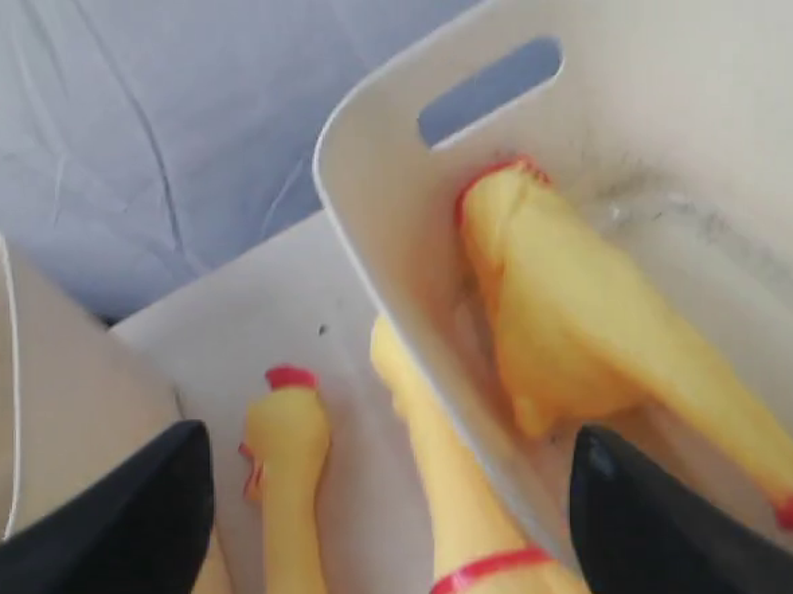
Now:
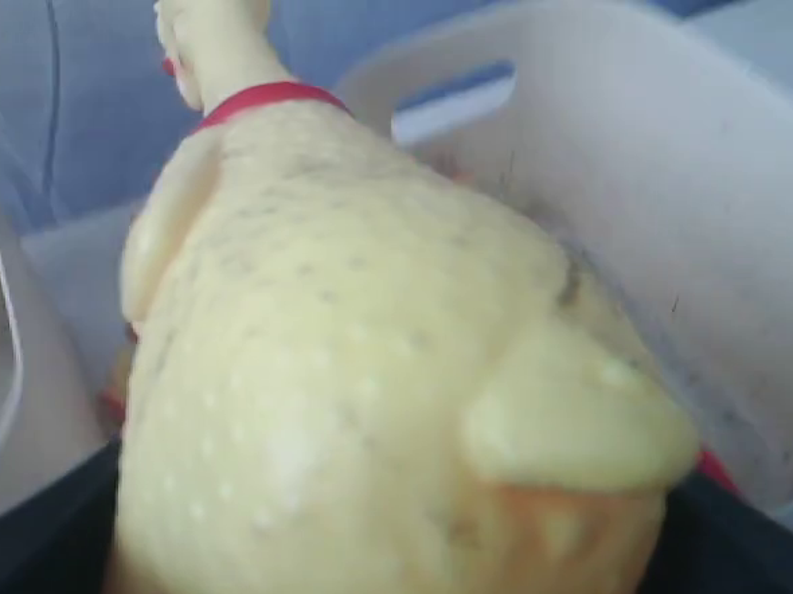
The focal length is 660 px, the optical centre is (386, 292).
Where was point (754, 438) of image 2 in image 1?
out of view
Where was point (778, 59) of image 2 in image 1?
out of view
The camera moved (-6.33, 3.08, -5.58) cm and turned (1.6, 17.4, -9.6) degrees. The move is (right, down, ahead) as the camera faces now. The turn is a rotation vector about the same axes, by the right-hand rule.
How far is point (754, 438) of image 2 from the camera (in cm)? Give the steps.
Match in image 1: out of view, so can't triangulate
Depth by eye ≈ 33.6 cm
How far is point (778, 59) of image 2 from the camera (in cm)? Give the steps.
Match in image 1: out of view, so can't triangulate
Depth by eye ≈ 50.2 cm
